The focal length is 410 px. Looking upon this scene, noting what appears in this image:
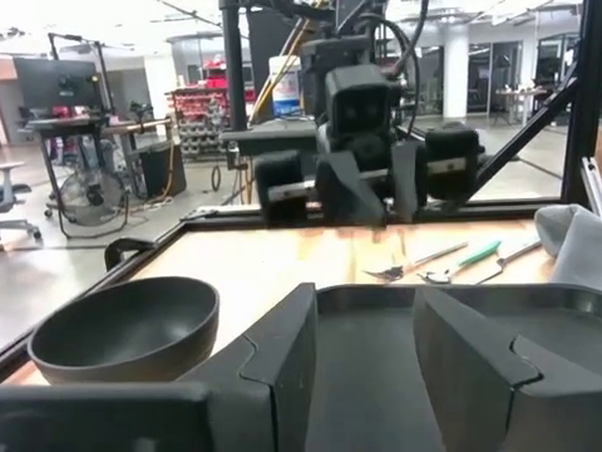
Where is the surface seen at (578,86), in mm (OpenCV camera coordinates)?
(463, -234, 643)

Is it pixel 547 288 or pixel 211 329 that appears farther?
pixel 547 288

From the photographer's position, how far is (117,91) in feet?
14.33

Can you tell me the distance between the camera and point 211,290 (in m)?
0.41

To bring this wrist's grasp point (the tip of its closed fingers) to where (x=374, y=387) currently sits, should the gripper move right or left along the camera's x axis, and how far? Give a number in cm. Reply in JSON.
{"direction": "right", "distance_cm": 4.7}

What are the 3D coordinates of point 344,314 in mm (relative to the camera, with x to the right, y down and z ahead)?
(51, 102, 468)

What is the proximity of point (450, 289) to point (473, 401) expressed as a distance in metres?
0.42

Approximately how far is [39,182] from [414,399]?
4.34m

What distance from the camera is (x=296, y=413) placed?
0.08 m

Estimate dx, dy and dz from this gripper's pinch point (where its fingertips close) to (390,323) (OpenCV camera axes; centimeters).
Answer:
(8.1, 8.7, 33.1)

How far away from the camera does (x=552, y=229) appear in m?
0.55

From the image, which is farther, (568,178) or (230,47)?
(230,47)

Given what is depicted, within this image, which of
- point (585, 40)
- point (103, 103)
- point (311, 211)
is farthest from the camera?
point (103, 103)

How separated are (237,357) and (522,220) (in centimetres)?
75.5

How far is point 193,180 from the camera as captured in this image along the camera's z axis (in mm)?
4583

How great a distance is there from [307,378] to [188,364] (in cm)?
28.6

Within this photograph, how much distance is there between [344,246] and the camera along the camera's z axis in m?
0.67

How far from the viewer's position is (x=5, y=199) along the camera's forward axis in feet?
10.67

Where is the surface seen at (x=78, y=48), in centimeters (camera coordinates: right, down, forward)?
(-221.0, -176.8, 417.7)

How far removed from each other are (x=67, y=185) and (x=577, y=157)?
3.89 metres

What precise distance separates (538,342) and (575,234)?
0.605ft

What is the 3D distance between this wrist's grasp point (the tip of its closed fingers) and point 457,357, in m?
0.04

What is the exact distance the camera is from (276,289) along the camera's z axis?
1.798 feet

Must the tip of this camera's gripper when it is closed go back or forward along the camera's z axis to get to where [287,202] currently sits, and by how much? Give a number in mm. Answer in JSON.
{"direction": "forward", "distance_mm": 233}

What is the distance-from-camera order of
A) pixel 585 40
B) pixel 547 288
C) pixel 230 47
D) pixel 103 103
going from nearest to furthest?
pixel 547 288 < pixel 585 40 < pixel 230 47 < pixel 103 103

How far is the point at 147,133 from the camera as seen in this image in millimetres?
4325

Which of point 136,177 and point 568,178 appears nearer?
point 568,178
